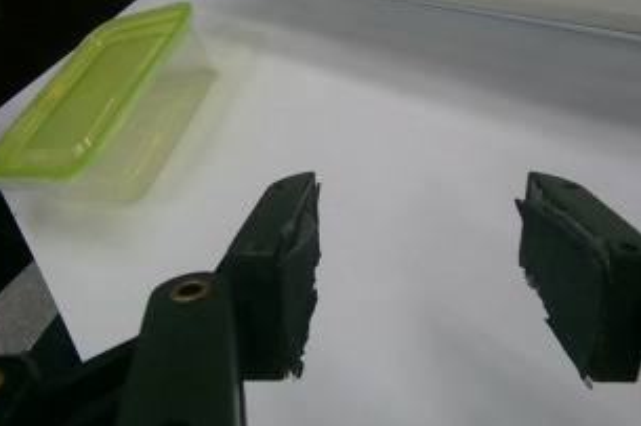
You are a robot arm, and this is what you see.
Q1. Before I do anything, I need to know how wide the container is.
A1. 0.137 metres

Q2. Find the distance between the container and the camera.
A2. 0.253 metres

